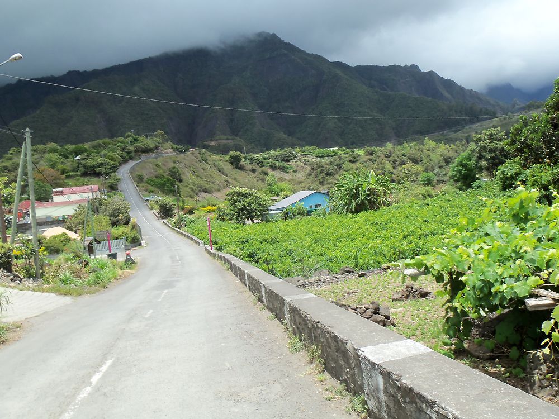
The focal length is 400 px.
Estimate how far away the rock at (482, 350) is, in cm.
391.2
